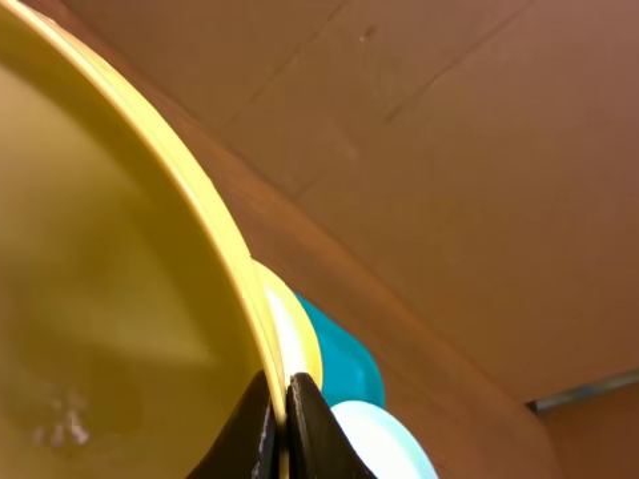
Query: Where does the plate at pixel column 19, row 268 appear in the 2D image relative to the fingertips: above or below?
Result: Above
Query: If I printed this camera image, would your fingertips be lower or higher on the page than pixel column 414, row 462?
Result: Higher
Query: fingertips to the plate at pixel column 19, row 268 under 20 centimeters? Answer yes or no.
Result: Yes
